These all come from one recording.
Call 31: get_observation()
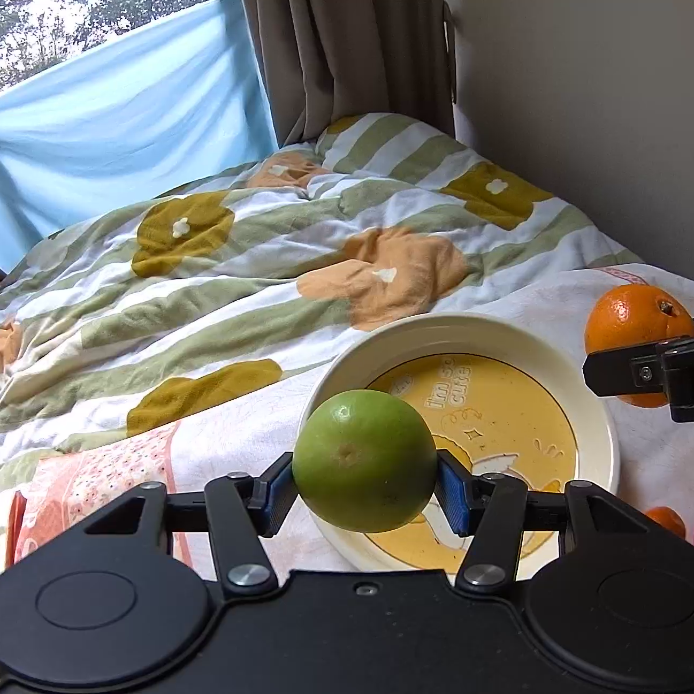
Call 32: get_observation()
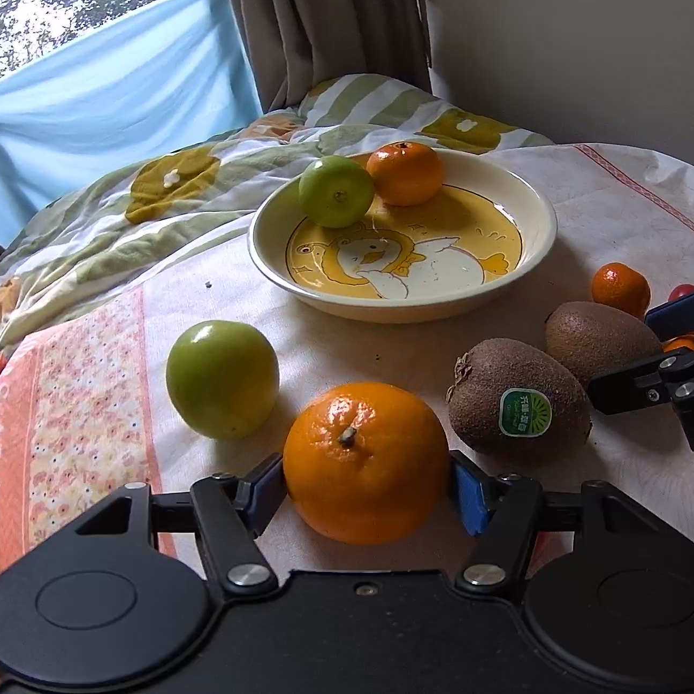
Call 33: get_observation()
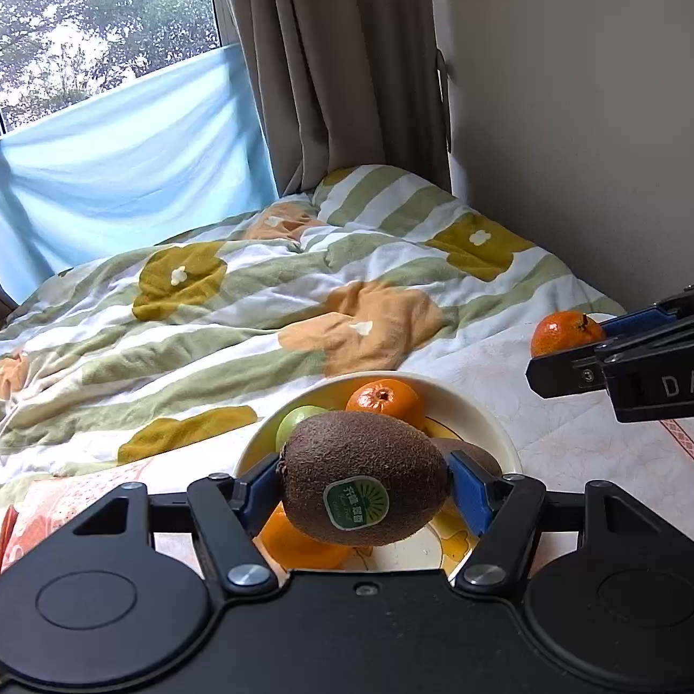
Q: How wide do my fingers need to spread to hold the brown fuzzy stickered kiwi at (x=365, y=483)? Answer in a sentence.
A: To fit around the brown fuzzy stickered kiwi at (x=365, y=483), the fingers should spread 2.2 inches.
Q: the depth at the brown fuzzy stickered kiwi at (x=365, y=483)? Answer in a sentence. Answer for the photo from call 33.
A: Relative to the camera, the brown fuzzy stickered kiwi at (x=365, y=483) sits at a depth of 4.7 inches.
